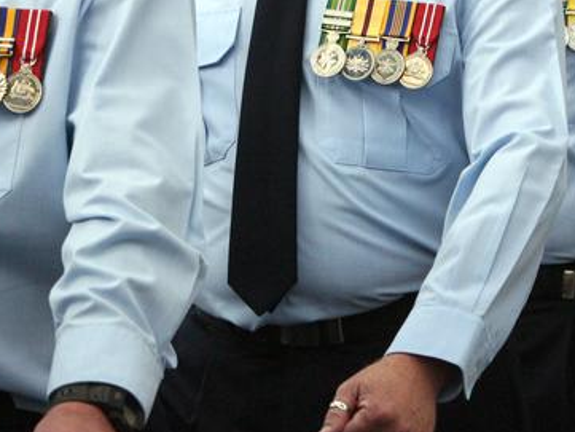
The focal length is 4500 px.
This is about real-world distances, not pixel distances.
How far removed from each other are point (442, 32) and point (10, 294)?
1841mm

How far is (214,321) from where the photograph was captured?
801cm

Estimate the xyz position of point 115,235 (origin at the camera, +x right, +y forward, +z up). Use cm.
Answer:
(-22, 565, -2)

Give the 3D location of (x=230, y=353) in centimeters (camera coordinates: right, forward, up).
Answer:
(-10, 794, -24)

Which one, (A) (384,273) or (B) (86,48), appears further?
(A) (384,273)

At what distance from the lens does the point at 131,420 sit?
213 inches

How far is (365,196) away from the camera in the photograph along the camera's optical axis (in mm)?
7761

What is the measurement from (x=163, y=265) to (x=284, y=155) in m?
2.05

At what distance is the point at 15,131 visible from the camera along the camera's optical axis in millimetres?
6104

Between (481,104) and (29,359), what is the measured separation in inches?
61.1

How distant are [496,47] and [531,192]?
0.50 meters

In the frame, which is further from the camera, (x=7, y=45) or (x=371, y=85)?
(x=371, y=85)

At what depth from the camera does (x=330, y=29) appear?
796cm

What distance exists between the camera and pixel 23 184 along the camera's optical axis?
6080 millimetres

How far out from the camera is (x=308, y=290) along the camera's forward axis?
25.5 feet

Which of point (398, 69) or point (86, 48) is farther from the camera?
point (398, 69)

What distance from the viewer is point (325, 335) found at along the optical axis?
25.5 feet

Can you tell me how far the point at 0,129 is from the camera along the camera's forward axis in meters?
6.11

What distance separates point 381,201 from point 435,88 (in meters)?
0.24

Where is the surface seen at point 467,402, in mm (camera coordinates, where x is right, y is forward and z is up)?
(314, 7857, -326)

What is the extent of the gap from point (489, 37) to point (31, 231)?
5.78ft
